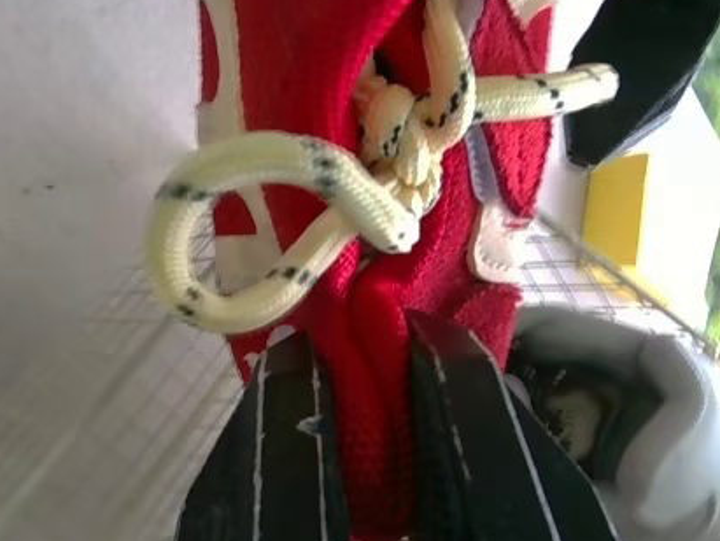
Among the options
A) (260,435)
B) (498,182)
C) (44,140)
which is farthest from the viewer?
(44,140)

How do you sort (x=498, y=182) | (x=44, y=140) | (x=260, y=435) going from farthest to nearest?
(x=44, y=140), (x=498, y=182), (x=260, y=435)

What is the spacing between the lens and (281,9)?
0.269ft

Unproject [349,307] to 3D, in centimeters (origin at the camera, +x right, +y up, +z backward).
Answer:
(-0.2, -0.4, -8.3)

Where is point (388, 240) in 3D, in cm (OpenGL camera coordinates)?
(0.3, 0.3, -7.6)

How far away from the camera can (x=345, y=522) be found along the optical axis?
0.204 feet

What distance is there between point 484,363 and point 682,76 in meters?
0.130

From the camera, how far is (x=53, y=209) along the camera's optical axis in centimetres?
25.9

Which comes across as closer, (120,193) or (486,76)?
(486,76)

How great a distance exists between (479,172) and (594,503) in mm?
51

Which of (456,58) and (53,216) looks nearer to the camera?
(456,58)

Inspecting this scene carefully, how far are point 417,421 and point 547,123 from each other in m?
0.059

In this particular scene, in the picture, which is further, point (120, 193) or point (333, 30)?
point (120, 193)

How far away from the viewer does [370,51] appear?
0.252ft

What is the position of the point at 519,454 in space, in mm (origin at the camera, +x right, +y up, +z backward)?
(15, -17, -66)

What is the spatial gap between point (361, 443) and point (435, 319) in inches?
0.77

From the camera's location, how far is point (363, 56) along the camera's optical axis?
3.00 inches

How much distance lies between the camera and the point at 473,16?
0.274ft

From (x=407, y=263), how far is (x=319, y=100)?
0.084 feet

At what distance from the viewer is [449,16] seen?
82 millimetres

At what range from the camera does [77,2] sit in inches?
10.65

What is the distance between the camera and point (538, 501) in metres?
0.063

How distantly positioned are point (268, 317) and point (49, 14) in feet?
0.795
